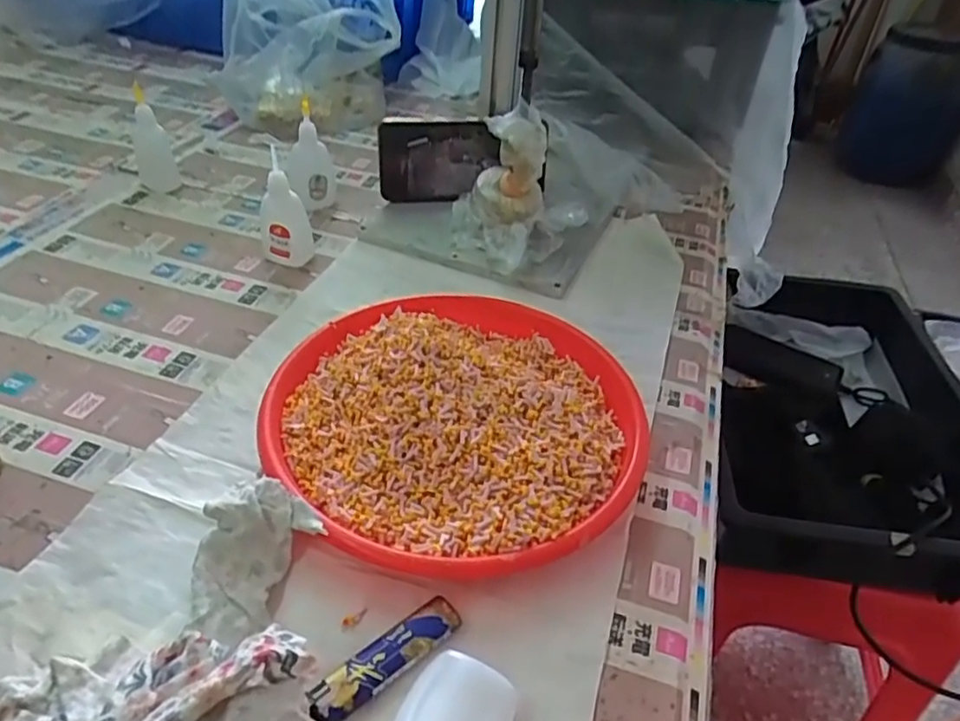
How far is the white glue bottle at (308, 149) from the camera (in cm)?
65.0
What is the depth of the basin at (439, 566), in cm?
42.4
